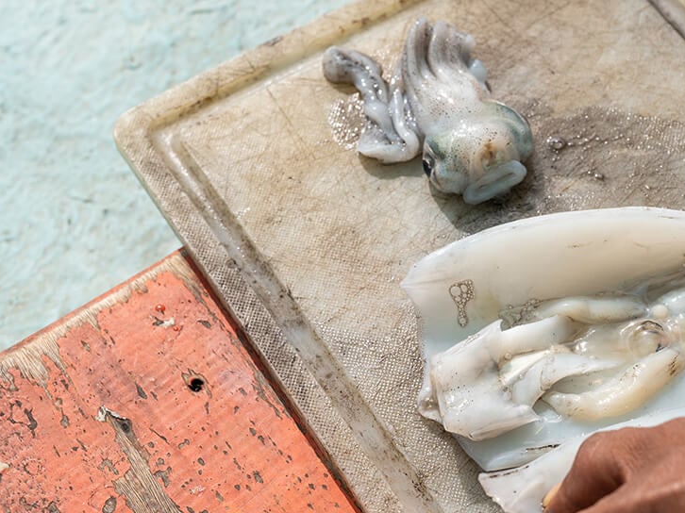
Grasp planning: width of the squid at (437, 113)?

About 5.3 centimetres.

Work out how long the squid at (437, 113) is.

About 9.5 centimetres.

